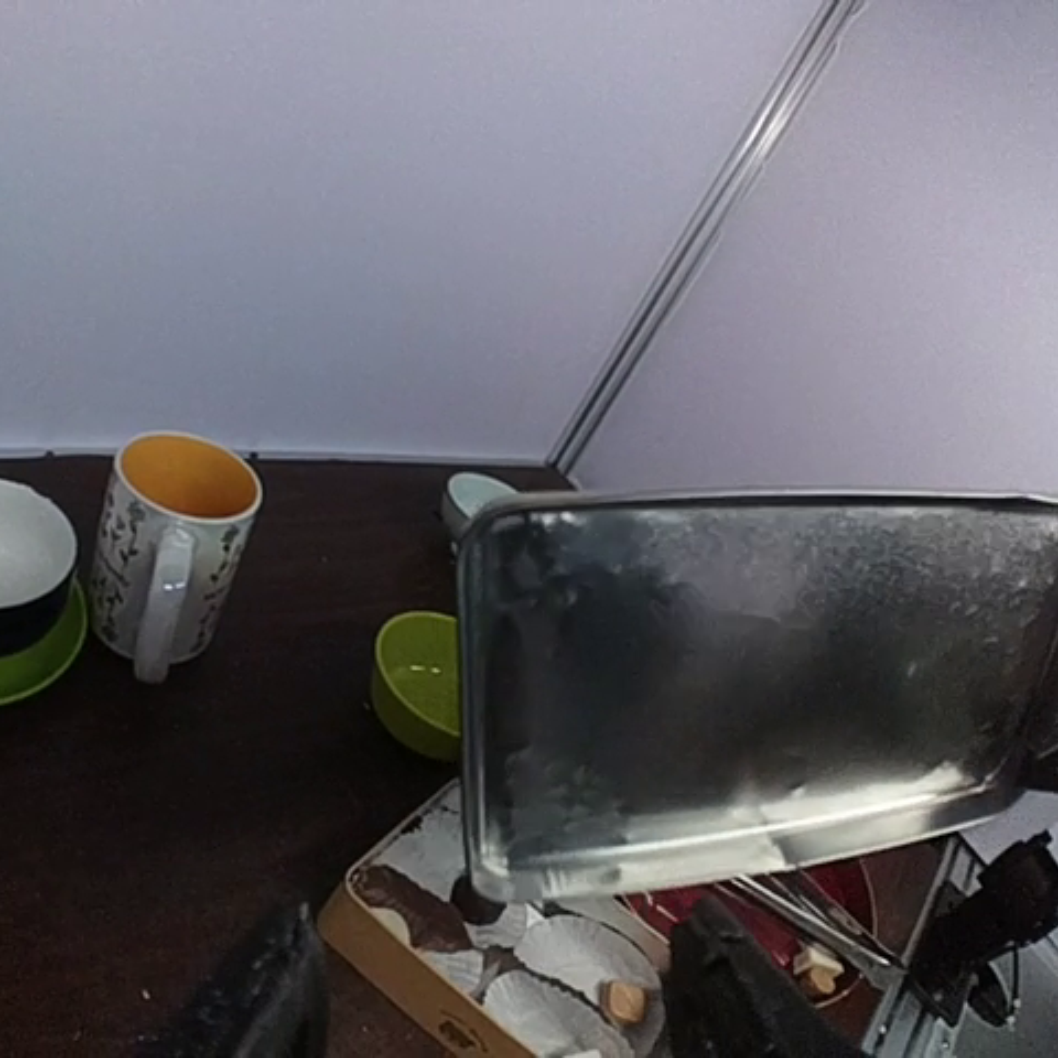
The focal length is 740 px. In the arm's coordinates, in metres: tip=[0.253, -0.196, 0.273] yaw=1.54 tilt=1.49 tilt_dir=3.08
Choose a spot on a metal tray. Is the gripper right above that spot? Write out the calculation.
Metal tray: at (719, 684)
Going straight down, the gripper lands: below the picture
Error right in the picture ≈ 0.055 m
Error up in the picture ≈ 0.077 m
Picture right, in the arm's axes = (cos(yaw), sin(yaw)) = (cos(1.54), sin(1.54)) = (0.031, 1.000)
Picture up, in the arm's axes = (-sin(yaw), cos(yaw)) = (-1.000, 0.031)
Move = error right * picture right + error up * picture up = 0.055 * (0.031, 1.000) + 0.077 * (-1.000, 0.031) = (-0.075, 0.057) m
Target = tip + move = (0.253, -0.196) + (-0.075, 0.057) = (0.178, -0.139) m
Length of the move = sqrt((-0.075)^2 + 0.057^2) = 0.094 m
Lined up (within 0.02 m)? 0.094 >= 0.02, so no
